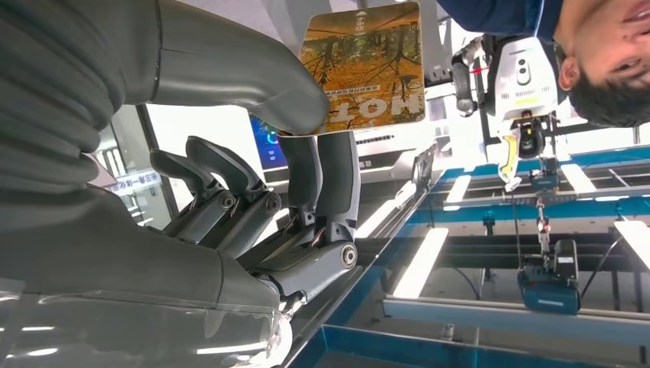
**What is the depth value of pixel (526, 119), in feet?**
5.0ft.

